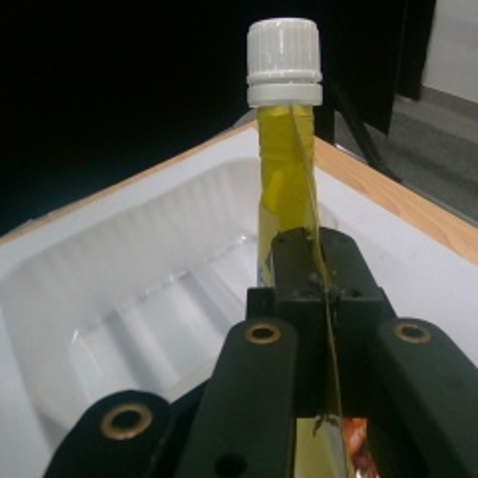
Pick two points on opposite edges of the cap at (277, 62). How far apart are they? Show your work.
Actual span ≈ 1.9 cm
Edge pixels: (247, 62), (319, 62)
Apparent span = 319 − 247 = 72 px
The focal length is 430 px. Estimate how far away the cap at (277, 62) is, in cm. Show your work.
Distance = focal length × actual span ÷ apparent span = 430 × 1.9 ÷ 72 = 11.3 cm
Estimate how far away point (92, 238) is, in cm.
35.3
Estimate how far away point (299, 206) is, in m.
0.120
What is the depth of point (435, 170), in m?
1.557
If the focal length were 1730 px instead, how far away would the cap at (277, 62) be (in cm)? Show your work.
Distance = focal length × actual span ÷ apparent span = 1730 × 1.9 ÷ 72 = 45.7 cm
